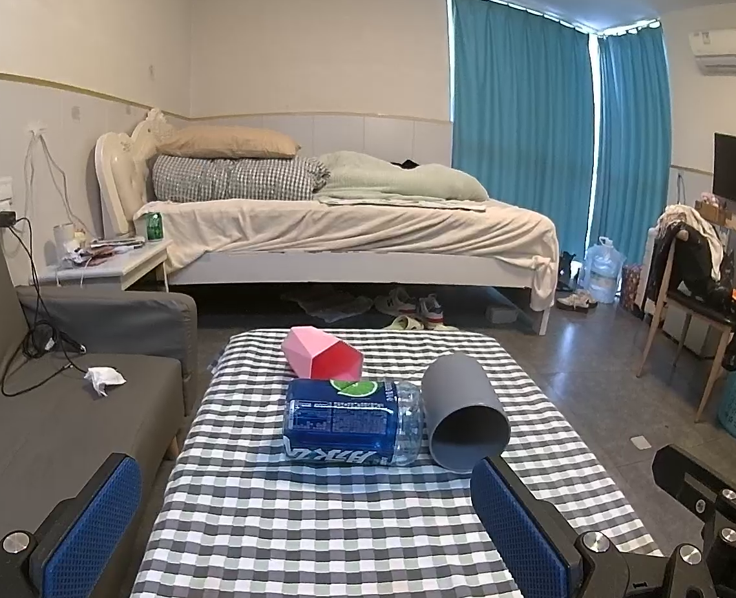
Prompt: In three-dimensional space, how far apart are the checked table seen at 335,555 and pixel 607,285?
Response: 3.10 m

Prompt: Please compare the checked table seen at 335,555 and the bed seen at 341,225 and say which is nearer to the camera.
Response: the checked table

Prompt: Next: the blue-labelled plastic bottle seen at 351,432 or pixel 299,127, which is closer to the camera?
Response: the blue-labelled plastic bottle seen at 351,432

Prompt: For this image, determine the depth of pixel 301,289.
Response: 2.17 m

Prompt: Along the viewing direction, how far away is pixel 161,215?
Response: 1.43 m

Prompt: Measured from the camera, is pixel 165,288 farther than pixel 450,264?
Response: no

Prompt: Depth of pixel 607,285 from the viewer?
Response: 2.67 m

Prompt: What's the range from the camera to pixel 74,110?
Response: 1.18 m

